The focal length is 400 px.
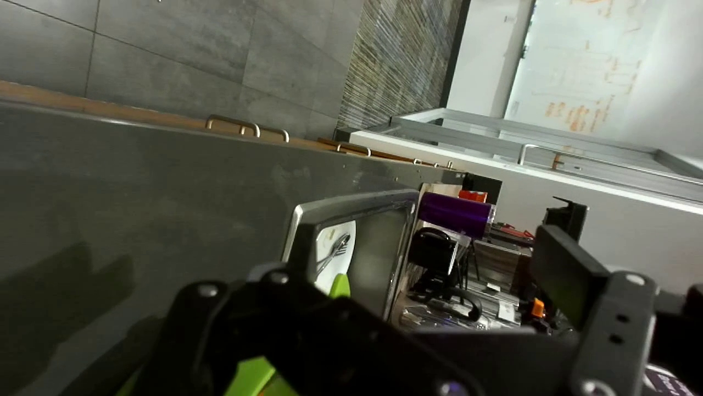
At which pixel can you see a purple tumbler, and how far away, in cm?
(456, 213), 89.1 cm

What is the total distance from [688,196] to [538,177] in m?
1.385

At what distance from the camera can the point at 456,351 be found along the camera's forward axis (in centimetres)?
8.9

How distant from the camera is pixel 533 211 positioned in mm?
2125

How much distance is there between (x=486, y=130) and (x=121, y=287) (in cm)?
484.2

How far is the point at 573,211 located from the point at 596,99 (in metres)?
3.534

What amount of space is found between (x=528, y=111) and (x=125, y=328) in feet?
16.786

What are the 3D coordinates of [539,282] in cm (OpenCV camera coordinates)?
(7.3, 3.3, 15.7)

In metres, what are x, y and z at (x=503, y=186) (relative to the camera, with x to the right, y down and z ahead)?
(0.815, -0.064, 2.166)

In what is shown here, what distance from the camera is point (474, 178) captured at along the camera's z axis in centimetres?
201.6

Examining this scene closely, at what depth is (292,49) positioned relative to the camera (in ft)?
5.753

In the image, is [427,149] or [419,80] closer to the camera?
[427,149]

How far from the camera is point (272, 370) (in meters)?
0.186

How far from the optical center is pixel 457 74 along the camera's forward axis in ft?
16.244

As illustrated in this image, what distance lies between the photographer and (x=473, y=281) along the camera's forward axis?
4.584 feet

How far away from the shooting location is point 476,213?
87.2 centimetres

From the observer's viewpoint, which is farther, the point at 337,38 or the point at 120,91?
the point at 337,38

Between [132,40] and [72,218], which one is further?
[132,40]
